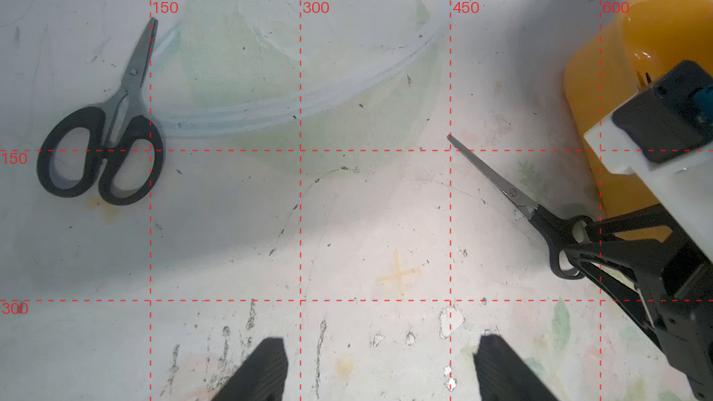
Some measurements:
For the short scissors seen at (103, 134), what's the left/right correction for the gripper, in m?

Looks like 0.167 meters to the left.

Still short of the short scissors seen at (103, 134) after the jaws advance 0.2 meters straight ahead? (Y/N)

N

